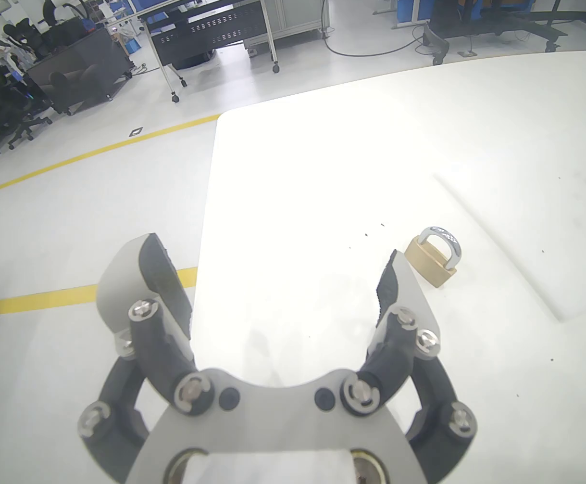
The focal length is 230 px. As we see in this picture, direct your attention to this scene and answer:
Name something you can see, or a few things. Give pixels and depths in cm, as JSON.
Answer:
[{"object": "padlock", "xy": [431, 258], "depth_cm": 21.0}, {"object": "white mat", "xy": [512, 229], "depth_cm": 23.9}]

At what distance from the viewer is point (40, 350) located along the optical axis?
3.234ft

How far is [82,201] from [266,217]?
2005mm

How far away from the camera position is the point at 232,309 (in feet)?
0.80

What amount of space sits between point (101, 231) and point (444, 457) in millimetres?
1811

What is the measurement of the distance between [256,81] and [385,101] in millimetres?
2335

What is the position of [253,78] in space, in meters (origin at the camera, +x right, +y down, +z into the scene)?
(-0.403, -1.681, 2.287)

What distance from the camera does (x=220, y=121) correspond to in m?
0.45

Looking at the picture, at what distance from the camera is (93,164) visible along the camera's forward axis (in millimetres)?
1842

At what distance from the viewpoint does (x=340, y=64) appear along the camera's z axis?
216.5cm

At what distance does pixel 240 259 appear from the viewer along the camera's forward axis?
0.28 metres

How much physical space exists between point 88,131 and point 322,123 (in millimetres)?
3101

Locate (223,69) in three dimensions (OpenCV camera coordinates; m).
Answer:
(-0.813, -2.038, 2.590)

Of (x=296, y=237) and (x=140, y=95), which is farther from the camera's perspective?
(x=140, y=95)

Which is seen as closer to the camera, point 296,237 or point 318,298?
point 318,298

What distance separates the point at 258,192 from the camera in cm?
33.0

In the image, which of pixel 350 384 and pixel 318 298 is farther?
pixel 318 298

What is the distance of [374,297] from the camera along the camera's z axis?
0.23 m
